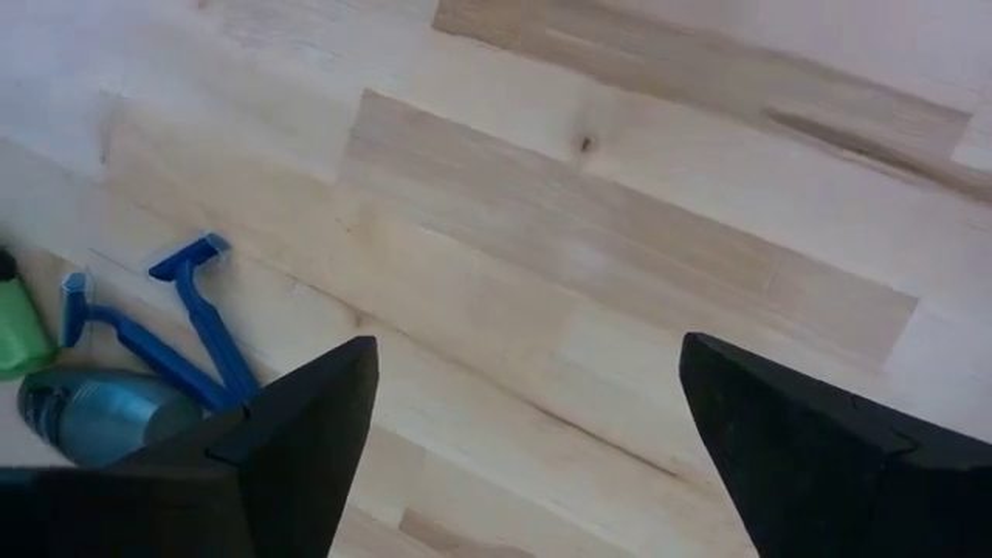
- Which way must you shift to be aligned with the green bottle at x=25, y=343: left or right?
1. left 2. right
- 1
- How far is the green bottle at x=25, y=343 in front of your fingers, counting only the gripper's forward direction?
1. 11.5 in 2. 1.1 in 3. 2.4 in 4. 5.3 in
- 4
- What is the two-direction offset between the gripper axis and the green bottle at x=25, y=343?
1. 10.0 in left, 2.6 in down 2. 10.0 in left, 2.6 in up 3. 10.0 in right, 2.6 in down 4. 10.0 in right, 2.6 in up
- 1
